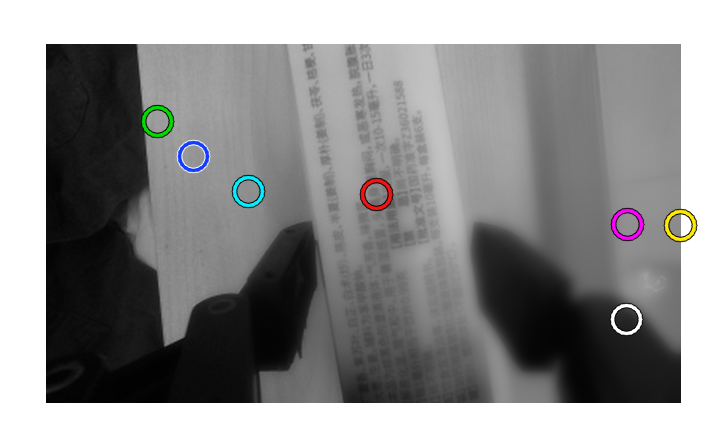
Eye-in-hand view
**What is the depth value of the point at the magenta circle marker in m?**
Somewhere near 0.159 m.

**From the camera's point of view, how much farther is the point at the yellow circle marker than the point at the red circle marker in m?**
The point at the yellow circle marker is farther by 0.074 m.

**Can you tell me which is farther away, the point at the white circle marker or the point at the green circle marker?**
The point at the green circle marker, by depth.

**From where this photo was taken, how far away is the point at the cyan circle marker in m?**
It's 0.150 m away.

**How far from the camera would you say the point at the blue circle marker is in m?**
The depth is 0.148 m.

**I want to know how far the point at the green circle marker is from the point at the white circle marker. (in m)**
Straight line: 0.179 m.

